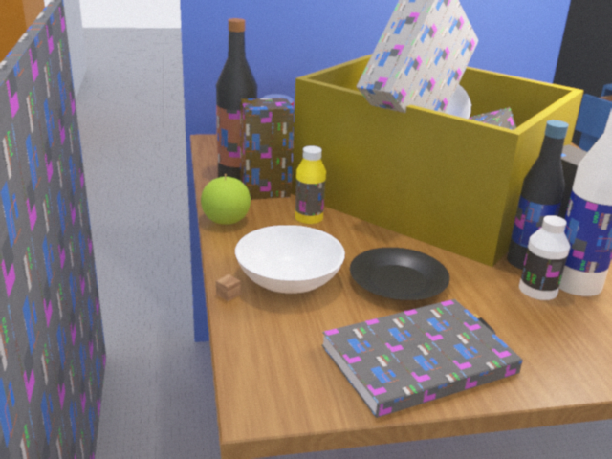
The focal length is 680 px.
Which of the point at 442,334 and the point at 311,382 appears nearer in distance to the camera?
the point at 311,382

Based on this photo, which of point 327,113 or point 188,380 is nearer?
point 327,113

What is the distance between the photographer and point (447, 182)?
105.8 cm

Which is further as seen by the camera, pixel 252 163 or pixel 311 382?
pixel 252 163

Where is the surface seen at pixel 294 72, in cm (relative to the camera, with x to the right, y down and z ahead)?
(-2.7, -35.8, 154.1)

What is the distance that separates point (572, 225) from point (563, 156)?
0.428 ft

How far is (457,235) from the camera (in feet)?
3.549

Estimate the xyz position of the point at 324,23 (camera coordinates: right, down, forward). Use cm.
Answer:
(4.1, -45.6, 150.1)

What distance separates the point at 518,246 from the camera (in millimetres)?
1052

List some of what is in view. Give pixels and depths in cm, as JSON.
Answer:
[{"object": "block", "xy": [228, 287], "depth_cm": 93.8}, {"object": "book", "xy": [419, 356], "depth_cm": 82.7}]

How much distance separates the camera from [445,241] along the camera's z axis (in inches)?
43.30

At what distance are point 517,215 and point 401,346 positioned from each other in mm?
334

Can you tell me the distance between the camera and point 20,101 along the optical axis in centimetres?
93.4

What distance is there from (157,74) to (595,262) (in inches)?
140.24

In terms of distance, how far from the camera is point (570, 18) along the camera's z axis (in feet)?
7.596

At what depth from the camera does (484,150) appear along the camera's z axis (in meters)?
1.001

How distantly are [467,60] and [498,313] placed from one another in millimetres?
458

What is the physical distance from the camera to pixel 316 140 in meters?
1.186
